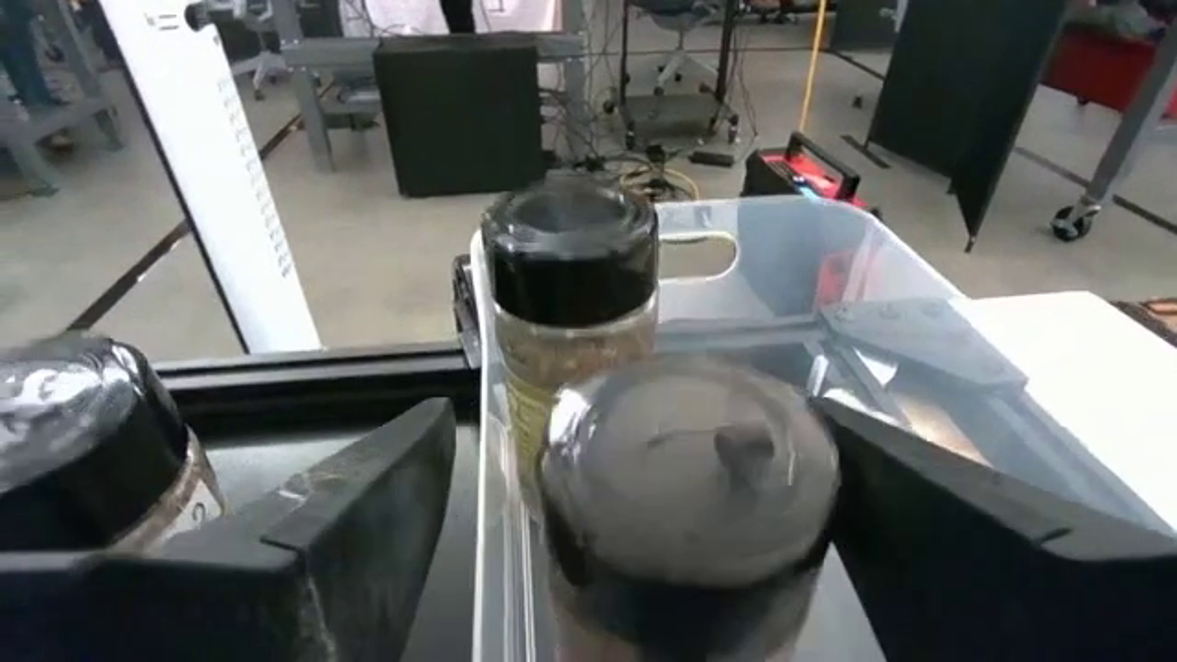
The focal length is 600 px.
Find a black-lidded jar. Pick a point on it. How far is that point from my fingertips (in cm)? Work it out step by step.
Where the fingertips would meet: at (643, 426), depth ≈ 10.9 cm
Black-lidded jar: at (688, 460), depth ≈ 8.5 cm
Ahead = object depth − fingertip depth = 8.5 − 10.9 = -2.4 cm
Right of the fingertips ≈ 0.4 cm
Down from the fingertips ≈ 0.1 cm
Straight-line distance = √(ahead² + right² + down²) = √((-2.4)² + 0.4² + 0.1²) = 2.4 cm
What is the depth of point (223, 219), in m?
1.19
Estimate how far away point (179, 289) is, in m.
1.91
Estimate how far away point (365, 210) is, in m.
2.40
